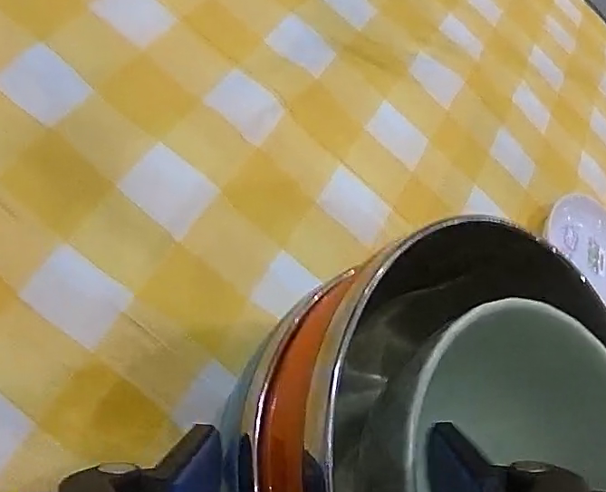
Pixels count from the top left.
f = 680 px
**Question:** Range to the bench at <4, 36>?
**Answer:** 22.1 centimeters

**Question:** Is distance camera to the spot at pixel <591, 314> smaller than 40 centimeters? Return a boolean.
**Answer:** true

**Question:** Estimate the real-world distance between the bench at <4, 36> and the spot at pixel <591, 314>.
**Answer:** 21.8 centimeters

**Question:** Can you tell if the spot at pixel <176, 170> is more than 50 centimeters away from the camera? Return a boolean.
**Answer:** false

**Question:** closer one? the spot at pixel <289, 253> / the spot at pixel <98, 248>
**Answer:** the spot at pixel <98, 248>

**Question:** What's the depth of the spot at pixel <139, 181> in this frame?
**Answer:** 22.8 centimeters

**Question:** the depth at the spot at pixel <34, 455>?
**Answer:** 17.5 centimeters

**Question:** How far is the spot at pixel <188, 86> from me, looking through this camera?
**Answer:** 25.5 centimeters

